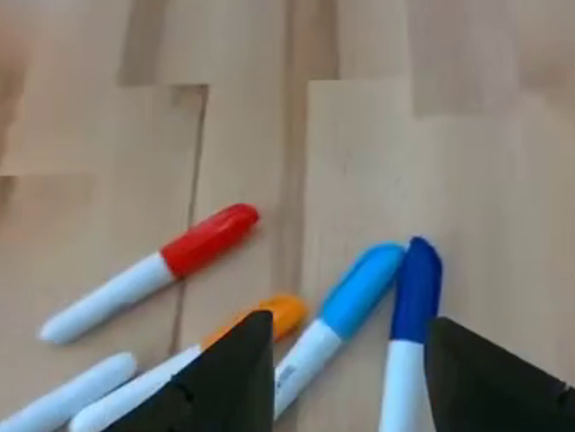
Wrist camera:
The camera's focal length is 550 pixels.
Estimate how far from the lens the spot at pixel column 412, row 24 is. Roughly is fine. -> approximately 246 mm
In the actual world, the spot at pixel column 142, row 291 is how far from the spot at pixel column 412, row 24? Roughly is fine. -> approximately 161 mm
Depth to the spot at pixel column 181, row 424, please. Roughly is fine. -> approximately 63 mm
